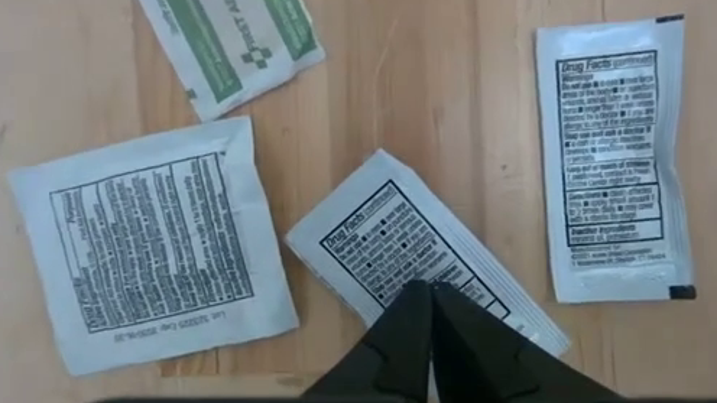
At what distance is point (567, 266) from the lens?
10.3 cm

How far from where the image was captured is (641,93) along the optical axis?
0.100 meters

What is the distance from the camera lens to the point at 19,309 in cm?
11.1

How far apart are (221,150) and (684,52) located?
0.102m

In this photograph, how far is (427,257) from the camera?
10.4cm

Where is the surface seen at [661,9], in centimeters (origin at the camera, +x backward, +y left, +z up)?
(-9.8, -6.5, 4.1)

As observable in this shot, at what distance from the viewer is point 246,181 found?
0.104 m

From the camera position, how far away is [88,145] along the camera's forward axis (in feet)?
0.352

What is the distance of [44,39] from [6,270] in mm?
52

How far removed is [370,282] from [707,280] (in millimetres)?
77

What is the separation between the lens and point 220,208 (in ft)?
0.345

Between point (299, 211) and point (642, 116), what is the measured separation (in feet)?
0.257

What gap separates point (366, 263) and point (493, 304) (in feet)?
0.099

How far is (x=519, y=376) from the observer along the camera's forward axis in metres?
0.062

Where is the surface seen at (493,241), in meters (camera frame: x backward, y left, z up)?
(-0.104, -0.030, -0.009)

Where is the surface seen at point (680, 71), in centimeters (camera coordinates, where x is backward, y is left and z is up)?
(-9.9, -7.0, 2.8)

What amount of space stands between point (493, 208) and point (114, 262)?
0.086m

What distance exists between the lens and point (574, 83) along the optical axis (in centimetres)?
10.0
